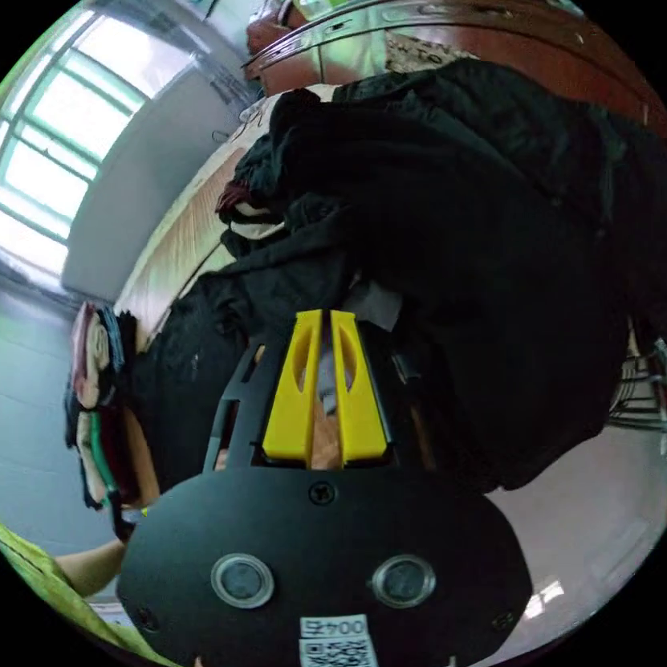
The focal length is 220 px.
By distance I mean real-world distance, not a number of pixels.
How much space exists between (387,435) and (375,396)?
0.60 inches

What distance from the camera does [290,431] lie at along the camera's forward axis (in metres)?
0.07

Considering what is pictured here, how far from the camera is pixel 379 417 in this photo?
7.0 centimetres

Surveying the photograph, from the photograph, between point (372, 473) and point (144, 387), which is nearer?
point (372, 473)

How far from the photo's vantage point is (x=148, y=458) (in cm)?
48.6

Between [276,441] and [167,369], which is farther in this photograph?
[167,369]

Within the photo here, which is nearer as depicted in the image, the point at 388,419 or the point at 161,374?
the point at 388,419

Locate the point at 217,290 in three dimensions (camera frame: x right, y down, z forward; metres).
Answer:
(-0.264, -0.095, 0.460)

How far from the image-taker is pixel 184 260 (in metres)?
0.61

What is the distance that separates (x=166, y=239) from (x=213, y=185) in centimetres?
33.9

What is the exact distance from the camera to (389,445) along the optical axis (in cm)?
6.3

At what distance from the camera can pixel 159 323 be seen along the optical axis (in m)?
0.59

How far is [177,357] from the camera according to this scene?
48.6 cm

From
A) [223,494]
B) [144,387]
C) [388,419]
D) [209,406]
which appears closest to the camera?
[223,494]

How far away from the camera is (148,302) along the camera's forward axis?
2.306 ft

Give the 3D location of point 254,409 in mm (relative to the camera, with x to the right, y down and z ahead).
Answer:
(-27, 26, 70)

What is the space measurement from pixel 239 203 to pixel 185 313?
12.40 inches

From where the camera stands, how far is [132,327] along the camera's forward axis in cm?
74.2

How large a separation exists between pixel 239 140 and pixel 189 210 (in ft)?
1.43

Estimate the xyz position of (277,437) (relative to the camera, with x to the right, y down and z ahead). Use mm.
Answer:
(-17, 32, 63)

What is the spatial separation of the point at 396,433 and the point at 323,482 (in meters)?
0.03

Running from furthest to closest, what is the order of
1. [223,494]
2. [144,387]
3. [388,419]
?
[144,387]
[388,419]
[223,494]

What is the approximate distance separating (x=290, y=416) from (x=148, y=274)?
116.3 cm
